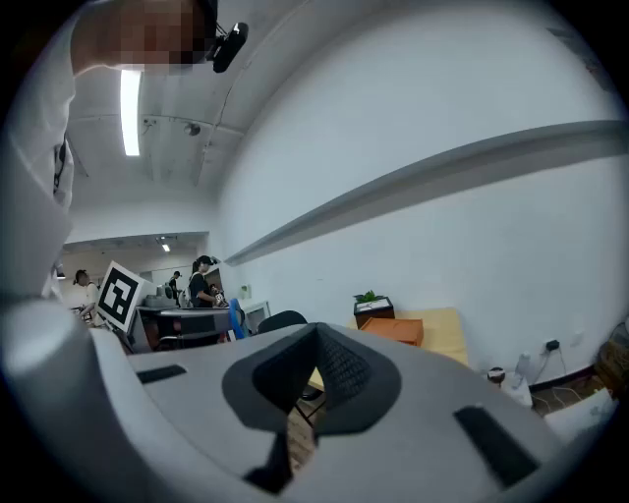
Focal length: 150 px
Which sits further from the lens, the surface at (418, 240) or the surface at (278, 157)?
[A] the surface at (278, 157) [B] the surface at (418, 240)
Answer:
[A] the surface at (278, 157)
How far is the surface at (278, 157) located from the surface at (448, 212)?
[A] 1.39 m [B] 2.76 m [C] 1.96 m [D] 3.88 m
Answer:
[A] 1.39 m
What's the camera's distance to the surface at (183, 200)?
[A] 0.63 m [B] 4.71 m [C] 2.41 m [D] 1.24 m
Answer:
[C] 2.41 m
